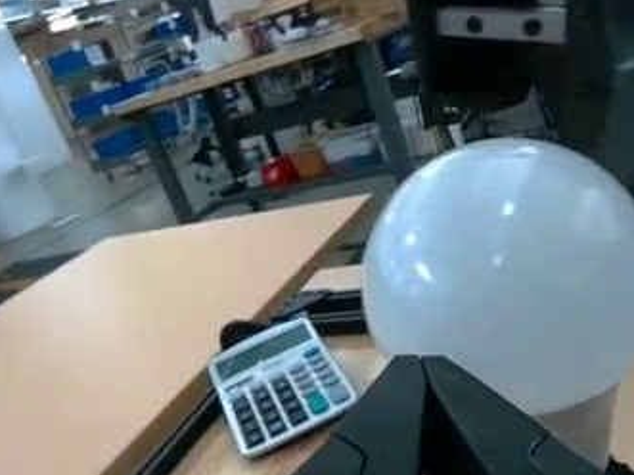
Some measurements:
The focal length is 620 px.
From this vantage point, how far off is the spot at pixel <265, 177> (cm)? Approximately 332.1 centimeters.
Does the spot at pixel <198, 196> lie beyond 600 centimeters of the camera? No.
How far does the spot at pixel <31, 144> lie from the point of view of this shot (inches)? Its depth is about 224.5 inches.
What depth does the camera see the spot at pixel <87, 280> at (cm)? It's roughly 131.1 centimeters from the lens.
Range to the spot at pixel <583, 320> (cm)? 10.1 centimeters or so.
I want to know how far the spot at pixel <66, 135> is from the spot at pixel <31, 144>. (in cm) Estimated: 29.8 centimeters.
